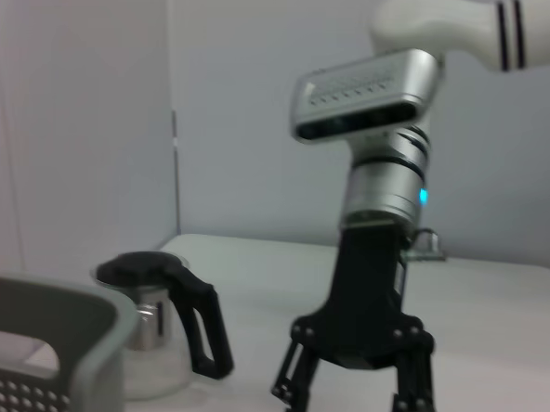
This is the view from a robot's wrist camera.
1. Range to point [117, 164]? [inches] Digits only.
28.8
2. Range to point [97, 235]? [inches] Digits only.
27.7
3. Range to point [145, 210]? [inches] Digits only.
32.3
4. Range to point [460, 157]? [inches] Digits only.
32.4
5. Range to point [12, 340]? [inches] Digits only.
22.3
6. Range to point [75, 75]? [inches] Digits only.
24.7
